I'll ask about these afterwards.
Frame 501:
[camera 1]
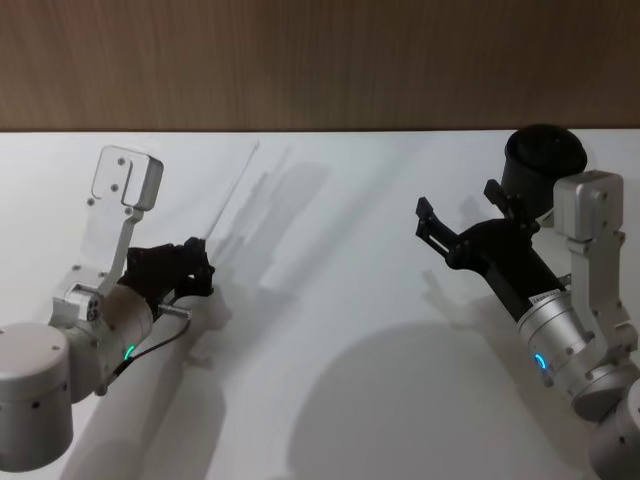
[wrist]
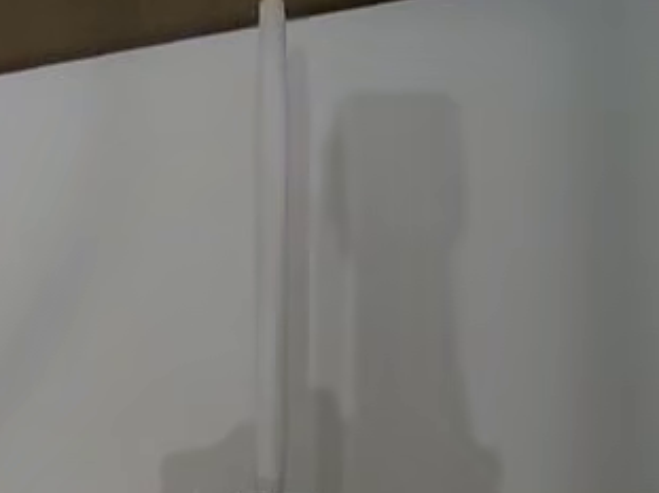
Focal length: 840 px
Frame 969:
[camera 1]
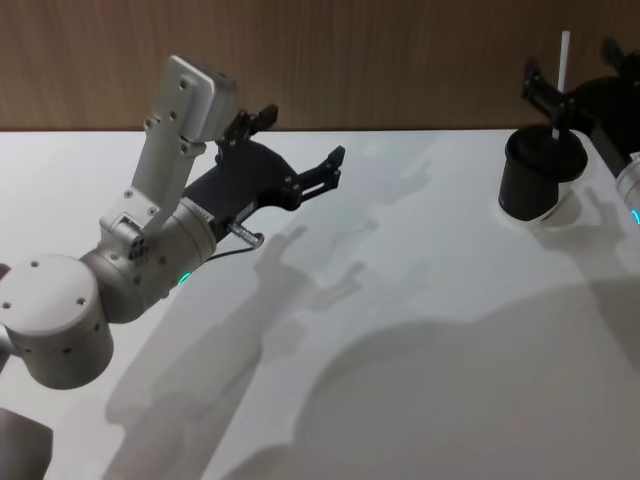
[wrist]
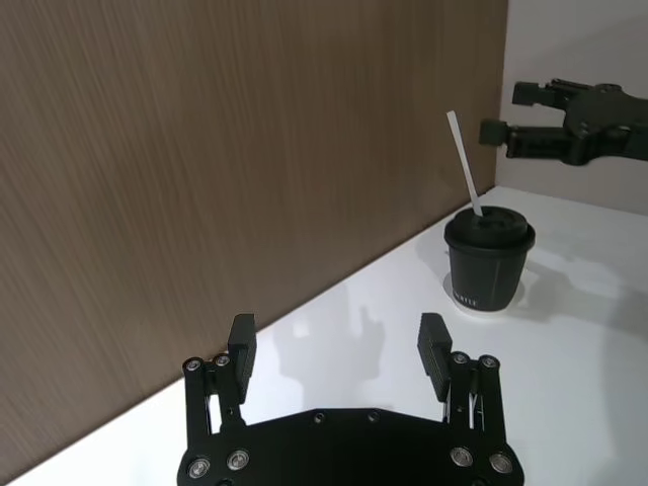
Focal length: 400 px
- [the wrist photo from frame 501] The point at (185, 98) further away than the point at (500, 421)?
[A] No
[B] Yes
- [B] Yes
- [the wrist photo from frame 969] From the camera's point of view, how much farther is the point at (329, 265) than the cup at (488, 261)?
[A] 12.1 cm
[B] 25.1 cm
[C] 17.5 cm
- [A] 12.1 cm
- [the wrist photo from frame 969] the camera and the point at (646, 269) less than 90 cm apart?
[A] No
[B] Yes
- [B] Yes
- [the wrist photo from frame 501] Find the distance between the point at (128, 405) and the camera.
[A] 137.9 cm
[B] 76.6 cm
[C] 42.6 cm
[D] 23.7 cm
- [D] 23.7 cm
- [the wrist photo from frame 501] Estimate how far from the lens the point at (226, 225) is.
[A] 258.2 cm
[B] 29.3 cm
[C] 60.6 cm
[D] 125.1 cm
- [B] 29.3 cm
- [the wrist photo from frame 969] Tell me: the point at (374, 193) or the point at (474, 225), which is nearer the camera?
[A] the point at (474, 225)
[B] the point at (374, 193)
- [A] the point at (474, 225)
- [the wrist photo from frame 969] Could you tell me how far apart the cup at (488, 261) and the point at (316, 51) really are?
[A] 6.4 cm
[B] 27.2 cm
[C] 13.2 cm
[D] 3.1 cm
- [B] 27.2 cm
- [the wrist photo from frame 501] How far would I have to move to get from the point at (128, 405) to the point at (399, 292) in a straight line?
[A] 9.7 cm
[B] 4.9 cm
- [A] 9.7 cm
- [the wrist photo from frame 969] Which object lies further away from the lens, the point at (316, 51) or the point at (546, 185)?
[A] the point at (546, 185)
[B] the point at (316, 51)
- [A] the point at (546, 185)
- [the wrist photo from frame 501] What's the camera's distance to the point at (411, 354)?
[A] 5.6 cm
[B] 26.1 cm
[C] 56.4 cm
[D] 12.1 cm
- [B] 26.1 cm
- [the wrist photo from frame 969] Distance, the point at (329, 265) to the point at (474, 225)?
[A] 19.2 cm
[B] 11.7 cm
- [A] 19.2 cm
